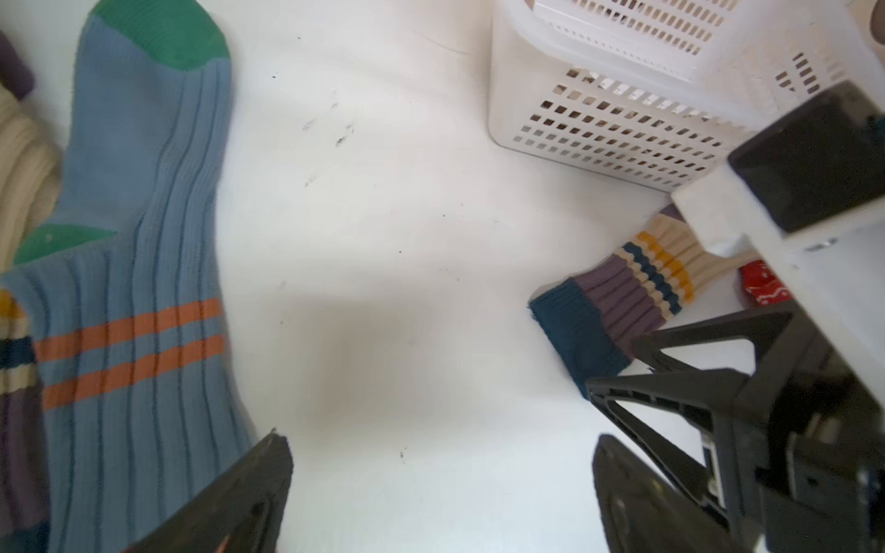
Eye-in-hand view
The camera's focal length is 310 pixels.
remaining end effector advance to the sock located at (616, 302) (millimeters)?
137 millimetres
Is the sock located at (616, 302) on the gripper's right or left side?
right
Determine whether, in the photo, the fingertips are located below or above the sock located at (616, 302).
below
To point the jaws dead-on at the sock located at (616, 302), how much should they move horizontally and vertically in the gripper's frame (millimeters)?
132 millimetres to the right and 35 millimetres down
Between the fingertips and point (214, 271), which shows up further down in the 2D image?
the fingertips
